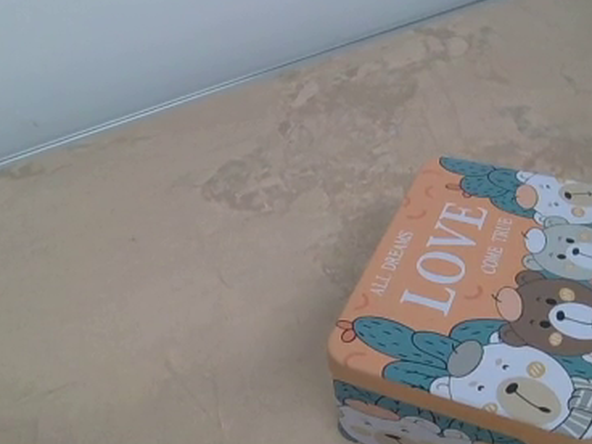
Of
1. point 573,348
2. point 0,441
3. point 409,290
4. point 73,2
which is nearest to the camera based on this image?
point 573,348

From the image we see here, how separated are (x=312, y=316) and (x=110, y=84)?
15.25 inches

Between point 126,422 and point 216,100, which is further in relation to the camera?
point 216,100

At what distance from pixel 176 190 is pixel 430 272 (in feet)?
0.863

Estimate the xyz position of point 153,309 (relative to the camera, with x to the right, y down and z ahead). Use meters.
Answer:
(-0.095, 0.059, 0.422)

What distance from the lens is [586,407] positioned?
256 millimetres

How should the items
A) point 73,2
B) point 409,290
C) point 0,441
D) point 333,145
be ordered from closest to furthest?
point 409,290 → point 0,441 → point 333,145 → point 73,2

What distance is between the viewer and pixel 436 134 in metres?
0.548

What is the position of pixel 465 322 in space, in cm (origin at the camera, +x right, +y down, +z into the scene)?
(8.1, 4.8, 29.6)

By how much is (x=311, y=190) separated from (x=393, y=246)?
6.73 inches

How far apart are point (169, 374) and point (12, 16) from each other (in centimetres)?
39.0

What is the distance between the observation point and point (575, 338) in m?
0.283

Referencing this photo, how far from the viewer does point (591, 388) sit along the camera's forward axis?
262 millimetres

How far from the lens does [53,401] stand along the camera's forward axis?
0.373 meters

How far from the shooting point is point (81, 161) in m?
0.563

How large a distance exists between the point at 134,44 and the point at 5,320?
1.108 feet

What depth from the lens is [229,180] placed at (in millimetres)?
524

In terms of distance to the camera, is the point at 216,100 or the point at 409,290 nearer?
the point at 409,290

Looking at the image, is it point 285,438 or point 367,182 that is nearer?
point 285,438

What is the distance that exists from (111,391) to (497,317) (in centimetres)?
22.8

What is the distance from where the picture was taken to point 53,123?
661 mm

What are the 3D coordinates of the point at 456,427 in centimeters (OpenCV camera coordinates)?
(7.3, 9.3, 27.9)

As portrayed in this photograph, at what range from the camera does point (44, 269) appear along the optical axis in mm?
463
